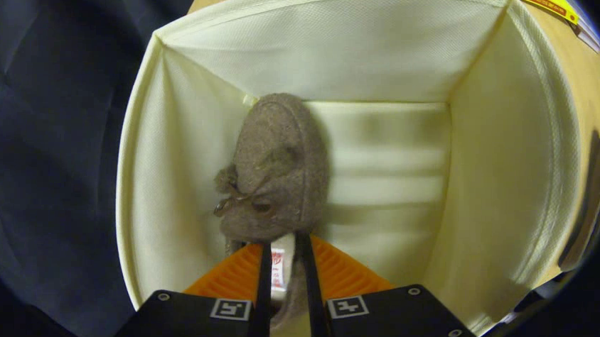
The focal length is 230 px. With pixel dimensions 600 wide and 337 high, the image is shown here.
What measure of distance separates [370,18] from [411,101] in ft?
0.465

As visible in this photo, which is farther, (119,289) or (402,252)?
(119,289)

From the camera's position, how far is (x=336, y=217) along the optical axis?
0.242 meters

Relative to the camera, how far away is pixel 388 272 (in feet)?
0.735

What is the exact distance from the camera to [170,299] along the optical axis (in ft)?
0.228

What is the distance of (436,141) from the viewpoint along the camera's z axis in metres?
0.207

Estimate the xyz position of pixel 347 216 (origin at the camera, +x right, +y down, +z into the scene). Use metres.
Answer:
(0.050, 0.058, 0.238)

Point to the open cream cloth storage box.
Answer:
[361,44]

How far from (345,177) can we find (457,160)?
0.381 ft

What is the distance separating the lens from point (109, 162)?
0.473 metres

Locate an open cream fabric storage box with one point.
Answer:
(333,44)

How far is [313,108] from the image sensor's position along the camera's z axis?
241 mm

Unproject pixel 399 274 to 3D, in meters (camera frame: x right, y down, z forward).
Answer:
(0.112, 0.139, 0.220)

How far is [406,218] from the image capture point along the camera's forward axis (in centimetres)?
21.9

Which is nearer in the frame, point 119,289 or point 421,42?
point 421,42

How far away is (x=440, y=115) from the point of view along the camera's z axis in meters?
0.204

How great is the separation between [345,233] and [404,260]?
7.8cm

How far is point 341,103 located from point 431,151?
0.110 meters

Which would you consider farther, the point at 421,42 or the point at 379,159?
the point at 379,159

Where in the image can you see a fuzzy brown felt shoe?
(276, 169)
